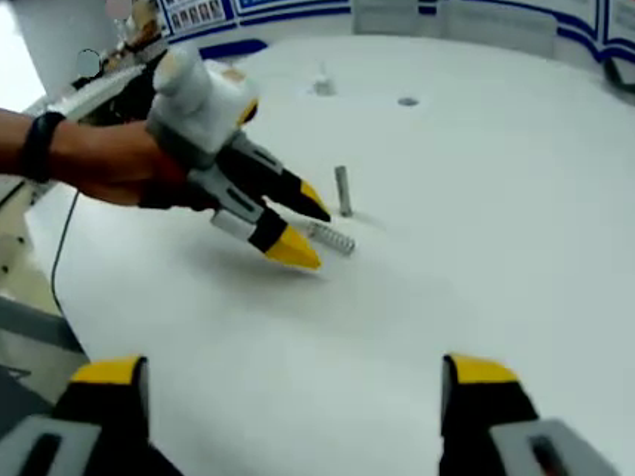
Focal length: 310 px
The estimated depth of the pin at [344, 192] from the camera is 31 centimeters.
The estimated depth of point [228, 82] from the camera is 19 centimeters.
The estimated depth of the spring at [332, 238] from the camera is 30 centimeters.
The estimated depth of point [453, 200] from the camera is 32 centimeters.
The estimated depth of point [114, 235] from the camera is 38 centimeters.
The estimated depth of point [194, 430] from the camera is 19 centimeters.
